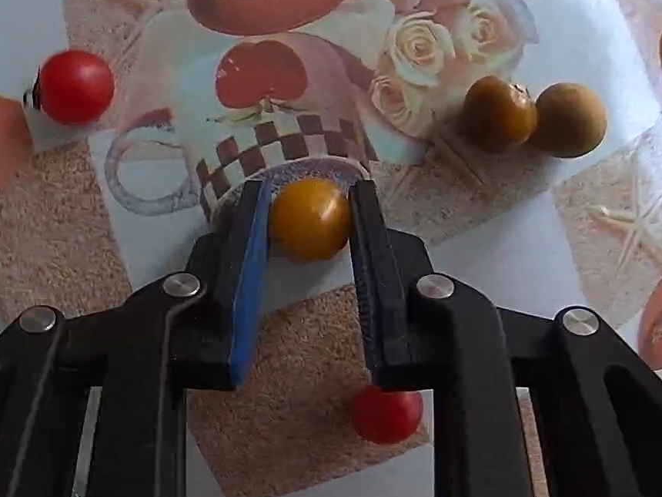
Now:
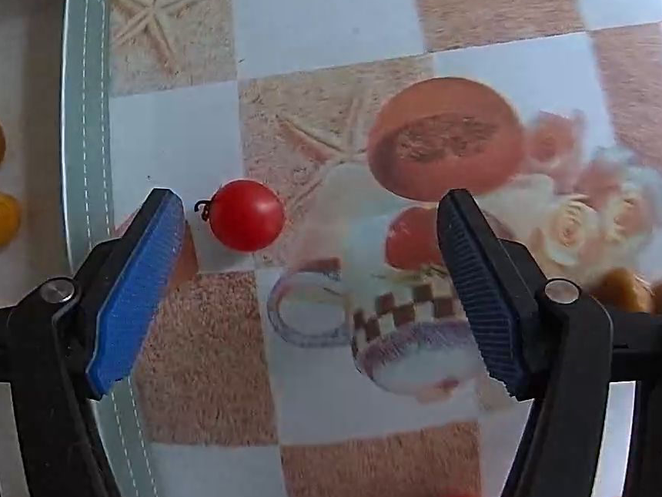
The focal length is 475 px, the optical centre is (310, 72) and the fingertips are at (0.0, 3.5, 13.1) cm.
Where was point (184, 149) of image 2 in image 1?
[11, 32]
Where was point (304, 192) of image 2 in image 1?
[127, 46]
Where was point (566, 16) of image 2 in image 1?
out of view
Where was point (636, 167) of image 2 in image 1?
out of view
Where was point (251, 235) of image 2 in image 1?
[81, 105]
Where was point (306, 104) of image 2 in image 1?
out of view
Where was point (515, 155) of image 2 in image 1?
out of view
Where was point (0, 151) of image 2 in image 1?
out of view
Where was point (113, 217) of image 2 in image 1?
out of view
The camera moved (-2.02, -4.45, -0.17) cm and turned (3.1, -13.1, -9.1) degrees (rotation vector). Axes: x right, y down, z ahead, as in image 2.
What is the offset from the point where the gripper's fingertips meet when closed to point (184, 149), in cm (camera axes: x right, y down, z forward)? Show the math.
Match in image 1: (11, 32)
Lens distortion: too large to triangulate
Estimated depth ≈ 15.6 cm
Right of the camera ≈ -4.3 cm
Down from the camera ≈ 2.6 cm
Offset = (right, down, depth) - fingertips = (-4.3, 2.6, 15.6) - (0.0, 3.5, 13.1) = (-4.3, -0.9, 2.5) cm
Between the fingers? no
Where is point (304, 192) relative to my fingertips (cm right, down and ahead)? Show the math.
Match in image 1: (127, 46)
Lens distortion: small
Corrected for the turn = (127, 46) rotated by (-3.1, 13.1, 9.1) degrees = (247, 54)
Parallax in y = 54 - 192 = -138 px
Pixels from centre = 54 - 72 = -18 px
Depth = (focal length × move down - pixels from centre × move ahead) / parallax = (475 × (-4.45) - (-18) × (-0.17)) / (-138) = (-2113.75 - 3.06) / (-138) = -2116.81 / (-138) = 15.3 cm
Right of the camera = (x - centre x) × depth / focal length = (304 - 310) × 15.3 / 475 = -0.2 cm
Down from the camera = (y - centre y) × depth / focal length = (192 - 72) × 15.3 / 475 = 3.9 cm
Offset = (right, down, depth) - fingertips = (-0.2, 3.9, 15.3) - (0.0, 3.5, 13.1) = (-0.2, 0.4, 2.2) cm
Between the fingers? no
